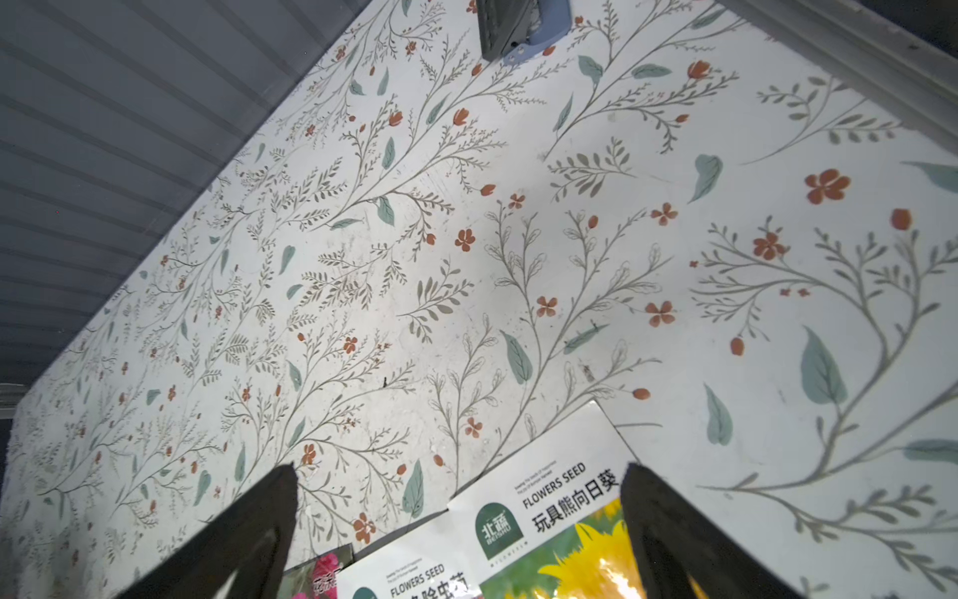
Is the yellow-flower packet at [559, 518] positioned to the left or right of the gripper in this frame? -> right
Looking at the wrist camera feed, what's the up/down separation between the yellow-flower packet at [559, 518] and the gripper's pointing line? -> down: 4in
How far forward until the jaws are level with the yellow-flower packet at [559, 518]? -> 2in
